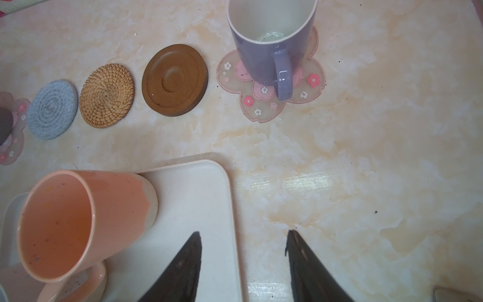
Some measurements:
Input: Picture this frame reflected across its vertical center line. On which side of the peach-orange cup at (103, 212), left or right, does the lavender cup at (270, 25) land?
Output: left
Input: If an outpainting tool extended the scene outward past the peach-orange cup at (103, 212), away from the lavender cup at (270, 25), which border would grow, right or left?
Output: left
